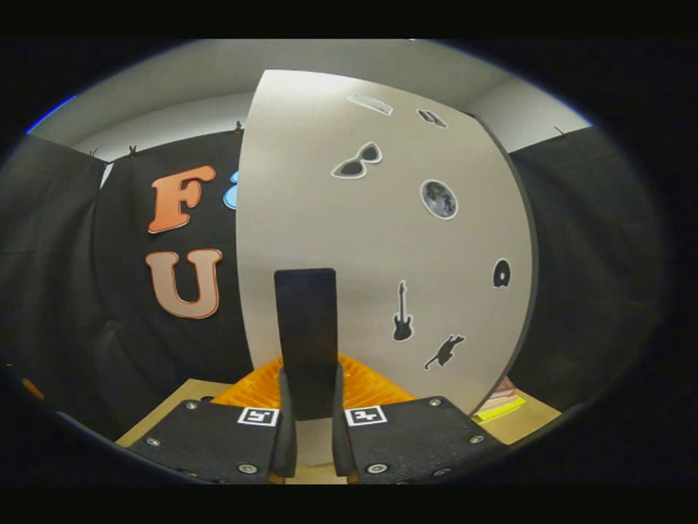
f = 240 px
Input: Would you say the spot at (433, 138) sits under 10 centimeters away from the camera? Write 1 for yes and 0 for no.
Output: 0
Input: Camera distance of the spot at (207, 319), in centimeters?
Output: It's roughly 73.1 centimeters from the lens.
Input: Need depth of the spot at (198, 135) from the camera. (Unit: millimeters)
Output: 809 millimeters from the camera.
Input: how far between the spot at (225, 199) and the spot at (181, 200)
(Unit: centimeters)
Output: Somewhere around 19.0 centimeters.
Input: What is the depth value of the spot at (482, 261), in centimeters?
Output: Around 25.3 centimeters.
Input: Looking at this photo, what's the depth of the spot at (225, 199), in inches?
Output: Maybe 29.5 inches.
